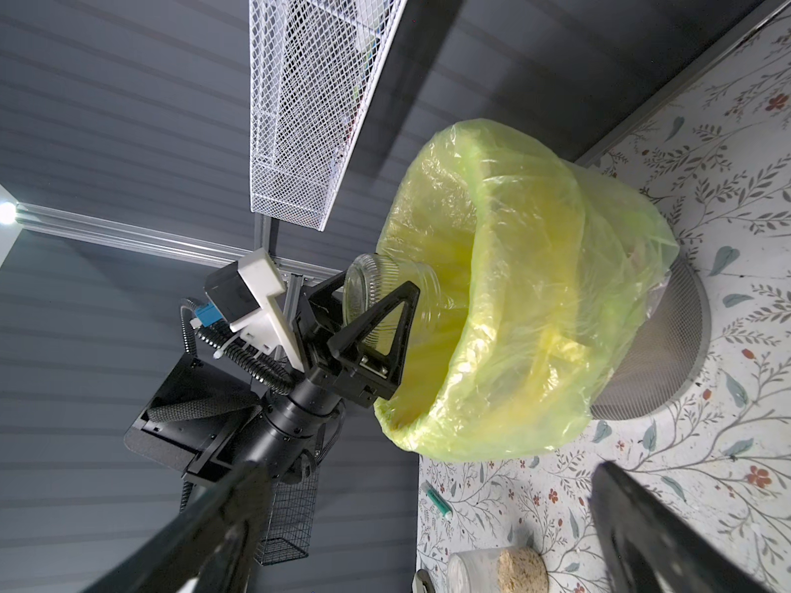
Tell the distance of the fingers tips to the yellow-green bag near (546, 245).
approx. 0.144 metres
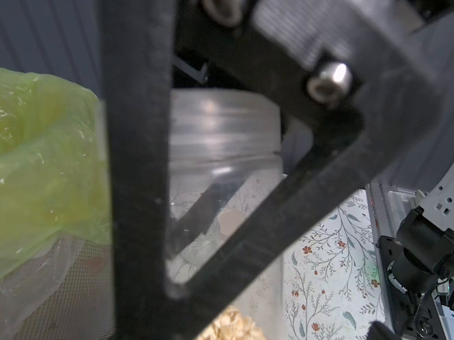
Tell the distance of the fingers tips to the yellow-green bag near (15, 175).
approx. 0.157 metres
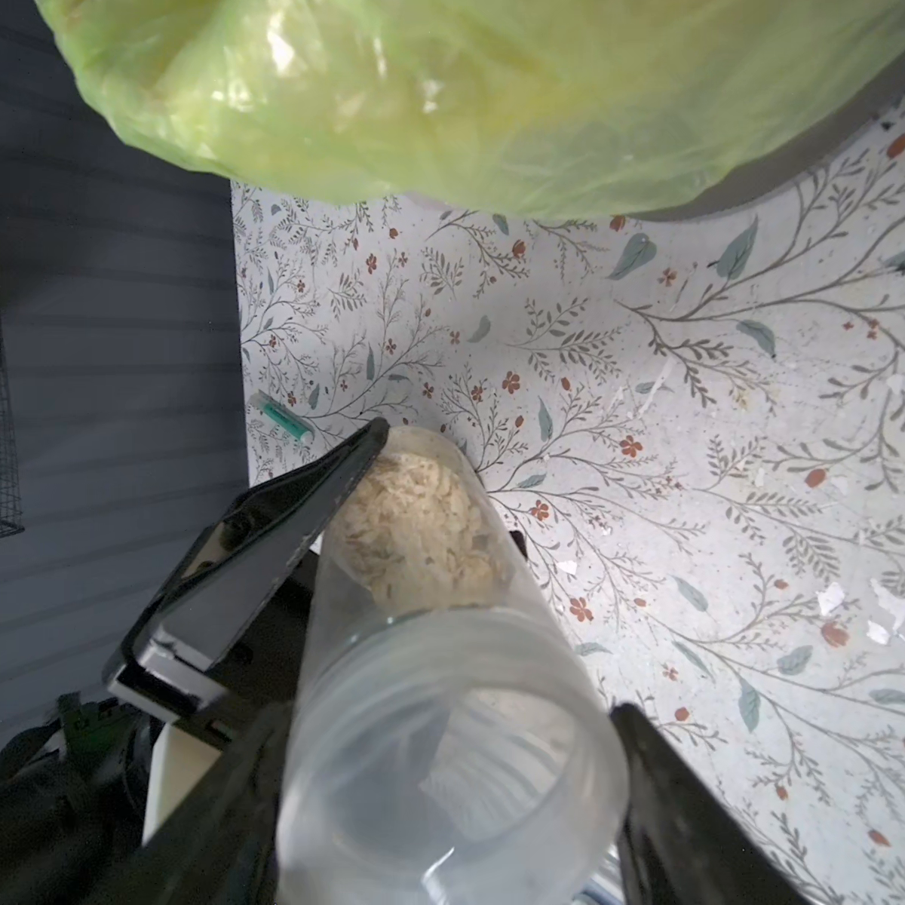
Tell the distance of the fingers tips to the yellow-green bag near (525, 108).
approx. 0.107 metres
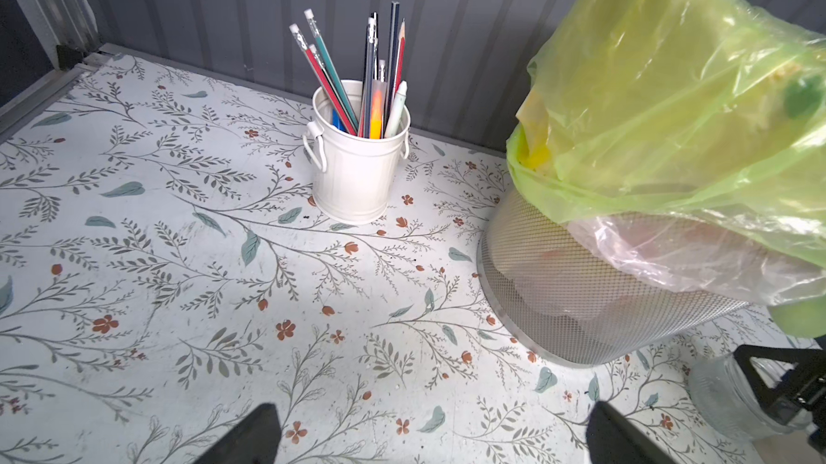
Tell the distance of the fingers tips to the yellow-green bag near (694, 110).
approx. 0.169 metres
